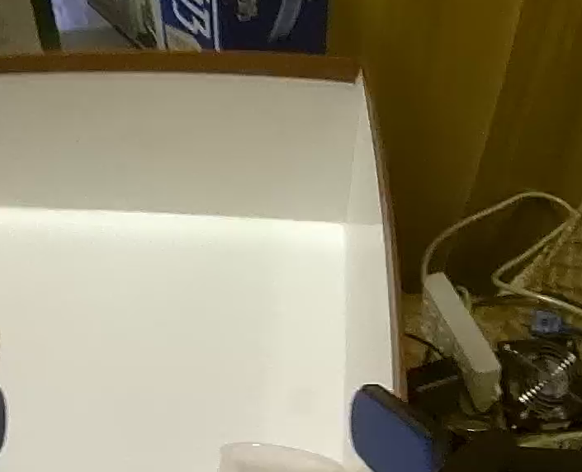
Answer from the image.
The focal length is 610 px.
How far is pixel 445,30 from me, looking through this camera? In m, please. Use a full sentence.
Pixel 445,30 sits 0.603 meters from the camera.
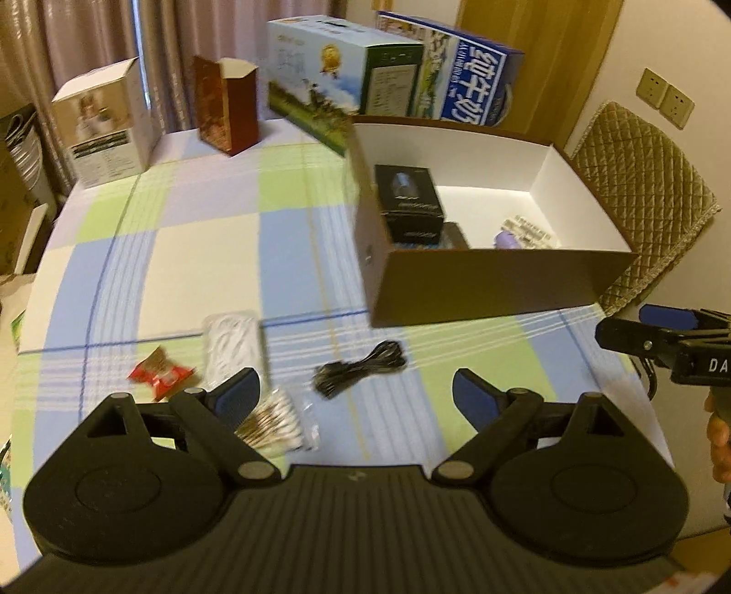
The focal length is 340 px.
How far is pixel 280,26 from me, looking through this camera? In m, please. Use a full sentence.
Pixel 280,26 sits 0.456 meters from the camera.
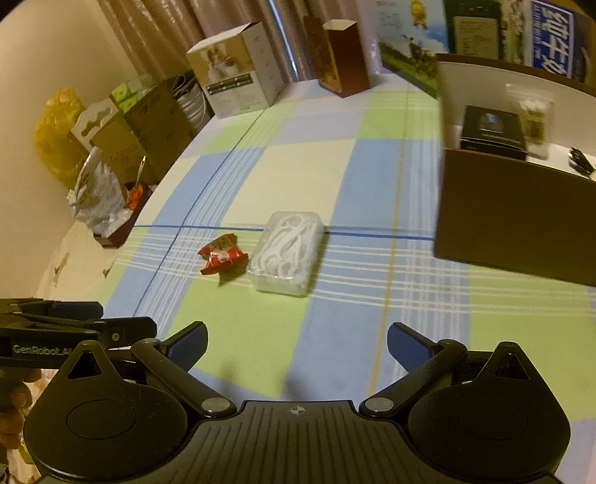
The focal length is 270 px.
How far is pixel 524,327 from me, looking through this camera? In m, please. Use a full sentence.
Pixel 524,327 sits 0.174 meters from the camera.
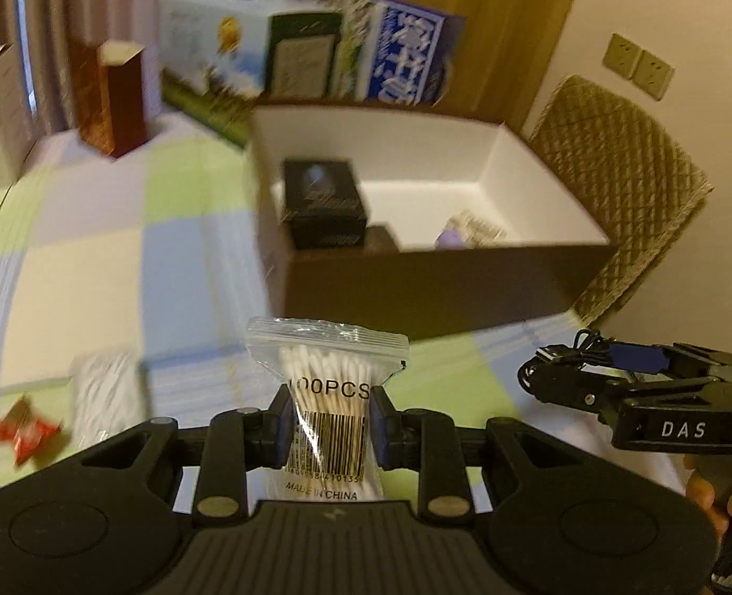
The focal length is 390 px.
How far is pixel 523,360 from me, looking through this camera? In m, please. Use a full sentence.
Pixel 523,360 sits 0.371 meters from the camera.
